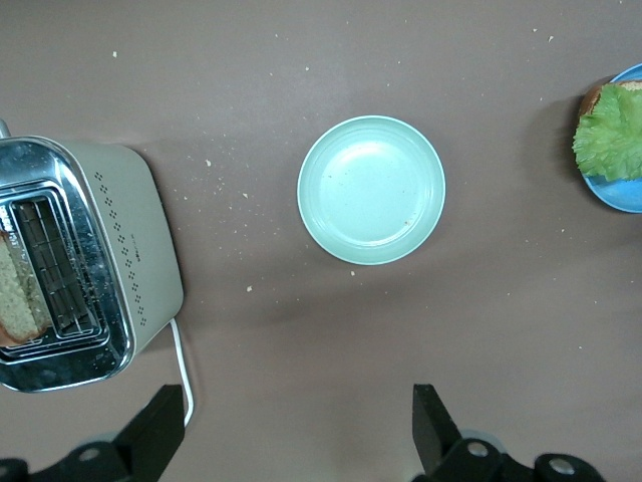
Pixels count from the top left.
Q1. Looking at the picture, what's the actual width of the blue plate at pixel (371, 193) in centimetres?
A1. Best guess: 19.9 centimeters.

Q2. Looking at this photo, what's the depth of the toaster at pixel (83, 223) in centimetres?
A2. Close to 36.0 centimeters.

